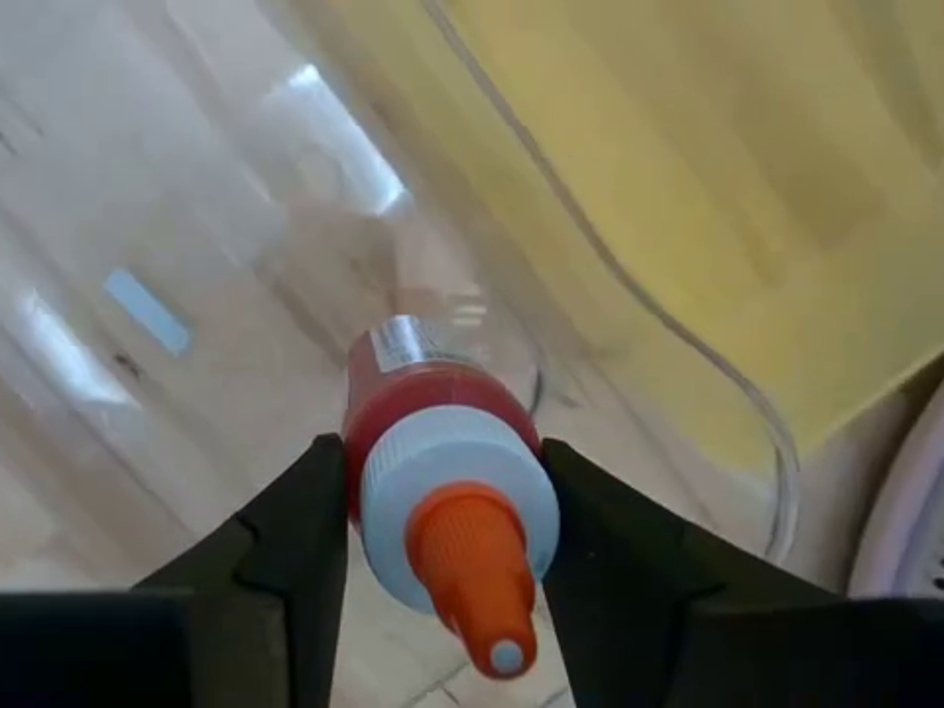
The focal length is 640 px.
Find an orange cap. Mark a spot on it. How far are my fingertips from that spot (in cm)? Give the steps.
Where the fingertips would meet: pixel (443, 466), depth ≈ 10.9 cm
Orange cap: pixel (465, 530), depth ≈ 7.6 cm
Ahead = object depth − fingertip depth = 7.6 − 10.9 = -3.3 cm
Right of the fingertips ≈ -0.1 cm
Down from the fingertips ≈ 0.2 cm
Total distance = √(ahead² + right² + down²) = √((-3.3)² + (-0.1)² + 0.2²) = 3.3 cm
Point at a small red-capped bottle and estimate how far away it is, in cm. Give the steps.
Position in the image: (451, 492)
Opposite edges: (356, 524), (543, 472)
Span in the image = √((543 − 356)² + (524 − 472)²) = 194 px
True span ≈ 2.6 cm
Distance = focal length × true span ÷ span in the image = 640 × 2.6 ÷ 194 = 8.6 cm
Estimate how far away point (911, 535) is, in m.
0.21
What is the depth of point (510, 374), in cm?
21.9
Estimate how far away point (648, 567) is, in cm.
6.5
